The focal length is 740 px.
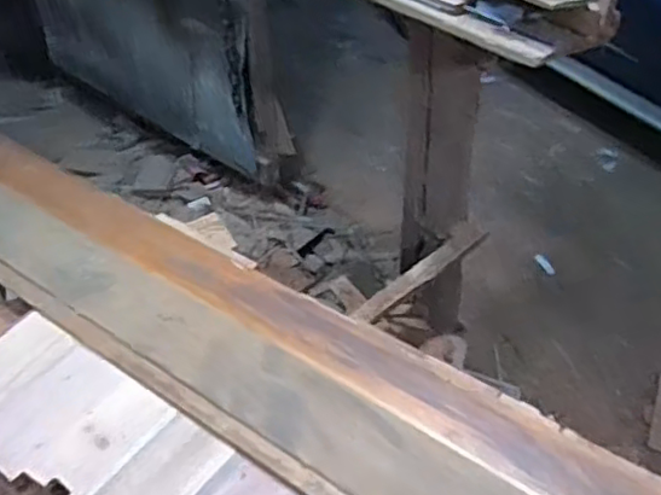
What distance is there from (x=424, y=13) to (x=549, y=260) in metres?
1.521

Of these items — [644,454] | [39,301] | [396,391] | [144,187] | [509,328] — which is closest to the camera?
[396,391]

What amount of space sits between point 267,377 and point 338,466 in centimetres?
17.2

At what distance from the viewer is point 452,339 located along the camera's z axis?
1675 mm

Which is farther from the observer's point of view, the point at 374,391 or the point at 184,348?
the point at 184,348

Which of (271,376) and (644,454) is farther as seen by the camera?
(644,454)

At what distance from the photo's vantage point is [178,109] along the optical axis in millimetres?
2299

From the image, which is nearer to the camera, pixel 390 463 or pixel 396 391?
pixel 390 463

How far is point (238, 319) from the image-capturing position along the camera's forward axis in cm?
110.2

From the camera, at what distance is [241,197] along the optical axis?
233.3 cm

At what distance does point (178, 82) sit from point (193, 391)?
1.419 meters

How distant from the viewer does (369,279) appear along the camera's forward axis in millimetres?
2269

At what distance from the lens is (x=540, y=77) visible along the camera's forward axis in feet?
8.851

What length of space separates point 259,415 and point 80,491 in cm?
23.4

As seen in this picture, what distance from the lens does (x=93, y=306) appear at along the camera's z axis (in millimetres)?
1177

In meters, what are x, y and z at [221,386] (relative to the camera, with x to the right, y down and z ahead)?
(-0.145, 0.188, 1.025)

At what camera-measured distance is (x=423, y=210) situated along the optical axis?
1.536 metres

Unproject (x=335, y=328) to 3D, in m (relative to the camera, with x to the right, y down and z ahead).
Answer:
(0.009, 0.116, 1.070)

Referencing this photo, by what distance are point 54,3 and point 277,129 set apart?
0.984 metres

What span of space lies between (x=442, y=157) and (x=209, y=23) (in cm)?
88.0

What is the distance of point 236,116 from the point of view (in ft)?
6.974

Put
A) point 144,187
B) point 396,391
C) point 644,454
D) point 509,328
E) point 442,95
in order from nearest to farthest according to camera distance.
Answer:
point 396,391
point 442,95
point 644,454
point 509,328
point 144,187

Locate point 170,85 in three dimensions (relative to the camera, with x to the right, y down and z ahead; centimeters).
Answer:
(-47.8, -49.4, 226.1)
